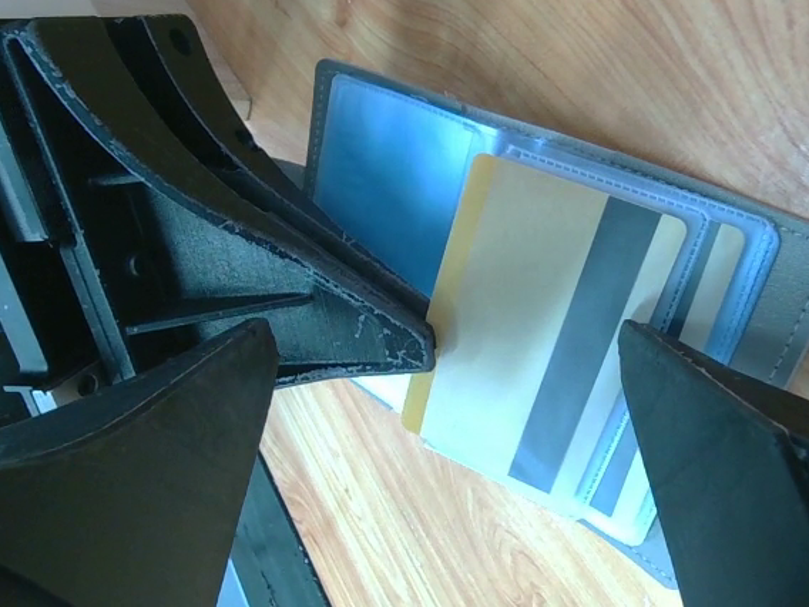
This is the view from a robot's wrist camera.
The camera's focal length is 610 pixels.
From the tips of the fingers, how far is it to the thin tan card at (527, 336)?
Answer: Approximately 2.7 centimetres
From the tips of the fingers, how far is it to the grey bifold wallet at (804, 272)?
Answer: Approximately 8.4 centimetres
